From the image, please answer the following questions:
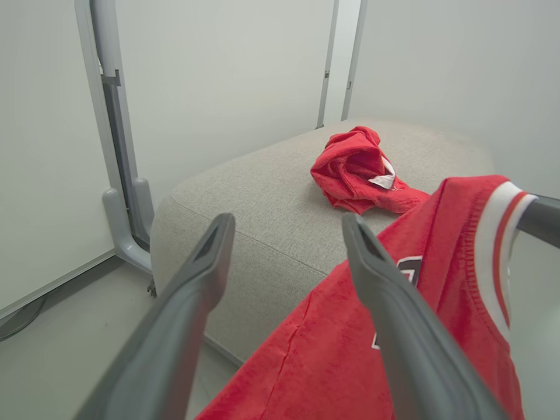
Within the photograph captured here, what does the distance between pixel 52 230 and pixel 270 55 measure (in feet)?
2.789

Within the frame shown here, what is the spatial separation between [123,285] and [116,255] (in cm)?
8.3

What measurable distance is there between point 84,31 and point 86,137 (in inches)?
8.06

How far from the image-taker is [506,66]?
945mm

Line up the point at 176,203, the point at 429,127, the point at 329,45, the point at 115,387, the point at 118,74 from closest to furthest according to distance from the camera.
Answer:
1. the point at 115,387
2. the point at 176,203
3. the point at 118,74
4. the point at 429,127
5. the point at 329,45

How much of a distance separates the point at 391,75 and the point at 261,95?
61.6 cm

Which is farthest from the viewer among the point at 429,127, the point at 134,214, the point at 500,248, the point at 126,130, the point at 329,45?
the point at 329,45

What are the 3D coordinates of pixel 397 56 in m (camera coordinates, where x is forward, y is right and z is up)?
(1.169, 0.509, 0.663)

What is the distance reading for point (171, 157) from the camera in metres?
0.815

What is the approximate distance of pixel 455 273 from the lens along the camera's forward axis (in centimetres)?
16.0

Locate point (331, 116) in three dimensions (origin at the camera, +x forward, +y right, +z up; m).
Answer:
(1.515, 0.281, 0.505)

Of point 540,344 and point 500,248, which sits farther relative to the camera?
point 540,344

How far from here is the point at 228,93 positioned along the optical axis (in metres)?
0.911

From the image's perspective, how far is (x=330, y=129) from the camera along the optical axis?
0.873 m

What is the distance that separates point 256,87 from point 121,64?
1.604ft

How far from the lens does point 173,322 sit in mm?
68

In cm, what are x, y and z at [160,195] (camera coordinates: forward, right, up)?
(82.6, -33.8, 4.2)

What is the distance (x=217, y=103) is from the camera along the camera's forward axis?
2.899 feet

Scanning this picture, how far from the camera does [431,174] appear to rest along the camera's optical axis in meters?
0.553

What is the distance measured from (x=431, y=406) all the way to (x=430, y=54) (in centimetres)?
136.3

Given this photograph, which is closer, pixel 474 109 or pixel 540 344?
pixel 540 344

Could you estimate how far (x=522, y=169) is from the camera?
3.399 feet
